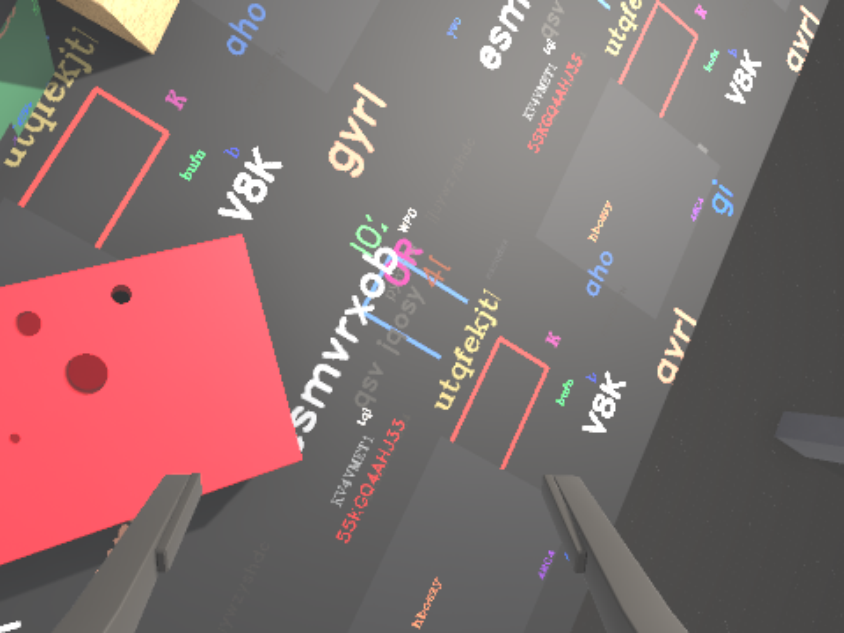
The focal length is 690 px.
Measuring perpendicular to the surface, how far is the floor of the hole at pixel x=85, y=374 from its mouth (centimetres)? Approx. 3.7 cm
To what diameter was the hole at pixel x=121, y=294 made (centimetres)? Approx. 0.9 cm
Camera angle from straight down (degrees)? Approx. 24 deg
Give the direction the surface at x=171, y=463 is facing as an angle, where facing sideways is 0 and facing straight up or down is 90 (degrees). Approx. 90 deg
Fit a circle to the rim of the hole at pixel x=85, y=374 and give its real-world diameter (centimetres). Approx. 1.9 cm
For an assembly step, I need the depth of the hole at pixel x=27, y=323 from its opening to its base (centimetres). Approx. 1.6 cm
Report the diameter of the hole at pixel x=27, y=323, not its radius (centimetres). Approx. 1.1 cm
